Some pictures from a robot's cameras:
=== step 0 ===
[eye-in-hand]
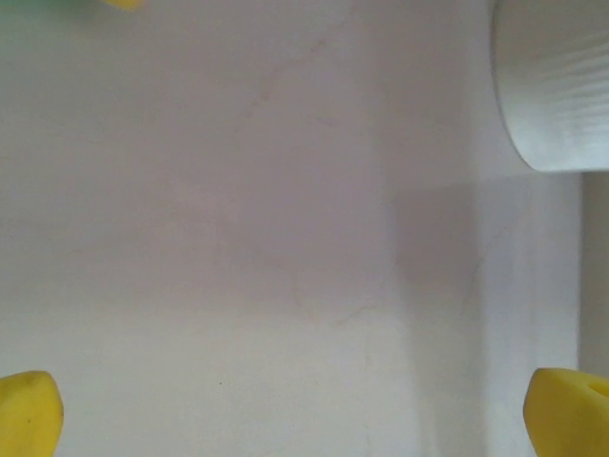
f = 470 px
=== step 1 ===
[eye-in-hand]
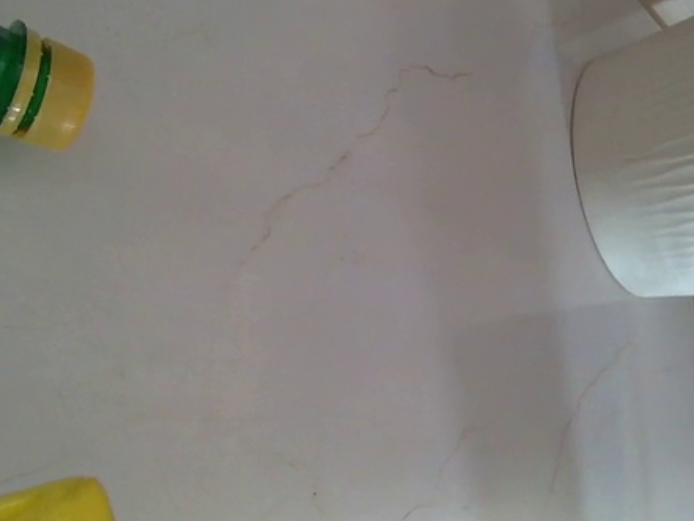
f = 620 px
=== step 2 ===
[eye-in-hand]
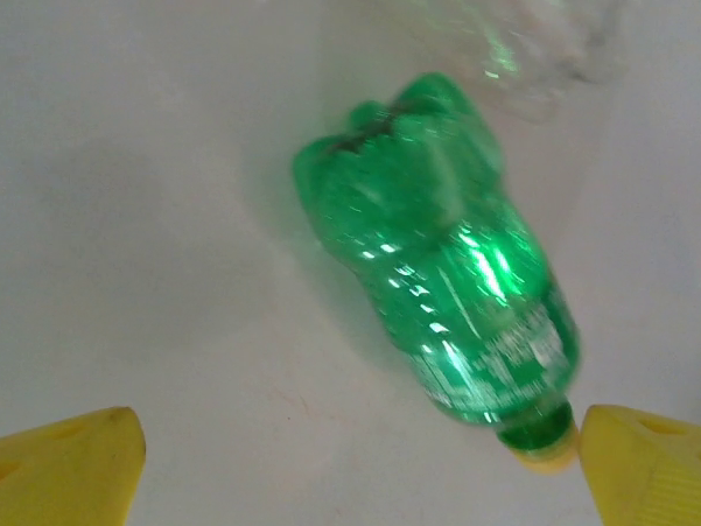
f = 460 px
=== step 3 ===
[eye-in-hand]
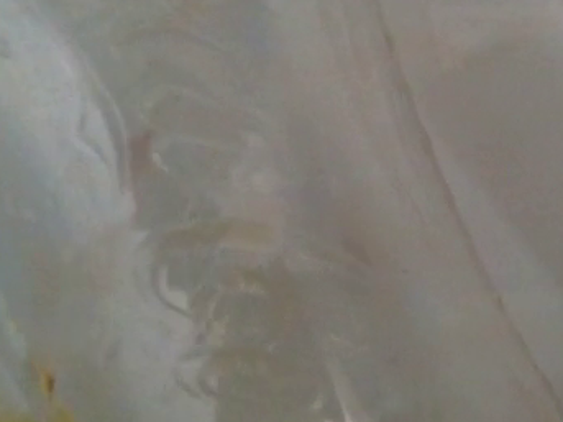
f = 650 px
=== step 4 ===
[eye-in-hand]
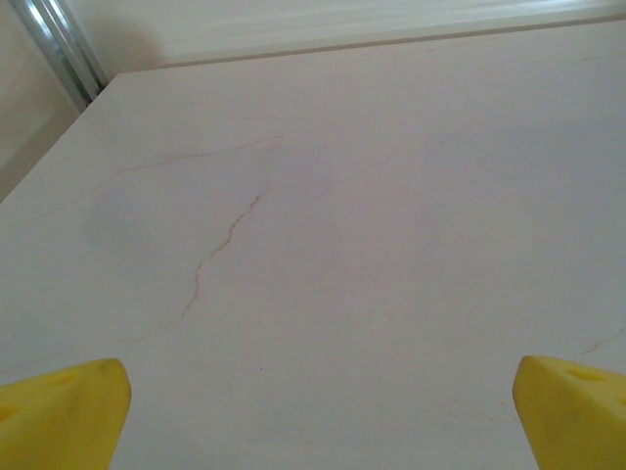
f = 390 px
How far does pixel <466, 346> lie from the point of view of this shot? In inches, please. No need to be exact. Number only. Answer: 7
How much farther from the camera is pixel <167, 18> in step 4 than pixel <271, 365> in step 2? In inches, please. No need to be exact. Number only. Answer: 9
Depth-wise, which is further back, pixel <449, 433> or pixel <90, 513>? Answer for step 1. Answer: pixel <449, 433>
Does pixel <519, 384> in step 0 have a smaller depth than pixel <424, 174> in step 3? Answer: no
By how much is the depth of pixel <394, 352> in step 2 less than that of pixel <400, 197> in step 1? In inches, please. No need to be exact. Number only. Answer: 5
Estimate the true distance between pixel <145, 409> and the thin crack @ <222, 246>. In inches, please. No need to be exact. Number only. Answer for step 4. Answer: 4
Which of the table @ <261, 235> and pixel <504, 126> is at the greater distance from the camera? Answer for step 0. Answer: pixel <504, 126>
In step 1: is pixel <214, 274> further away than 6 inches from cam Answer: yes
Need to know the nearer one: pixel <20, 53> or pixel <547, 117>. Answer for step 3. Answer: pixel <547, 117>
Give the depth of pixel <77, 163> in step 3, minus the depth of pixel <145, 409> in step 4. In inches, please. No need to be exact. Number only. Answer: -2
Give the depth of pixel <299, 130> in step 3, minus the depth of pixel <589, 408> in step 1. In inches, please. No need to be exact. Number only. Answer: -13
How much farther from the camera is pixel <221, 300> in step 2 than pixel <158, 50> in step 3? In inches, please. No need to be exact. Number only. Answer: 2
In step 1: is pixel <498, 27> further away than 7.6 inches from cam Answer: yes
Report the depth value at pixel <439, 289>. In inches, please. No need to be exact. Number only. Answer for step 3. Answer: 4
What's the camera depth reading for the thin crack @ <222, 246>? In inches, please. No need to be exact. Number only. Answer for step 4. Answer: 9
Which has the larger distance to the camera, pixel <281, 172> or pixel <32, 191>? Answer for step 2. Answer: pixel <281, 172>
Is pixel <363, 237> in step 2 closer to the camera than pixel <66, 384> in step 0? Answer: yes
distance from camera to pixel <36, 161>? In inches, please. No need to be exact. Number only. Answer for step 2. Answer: 5
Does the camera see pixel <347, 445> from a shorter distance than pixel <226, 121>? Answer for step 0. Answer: no
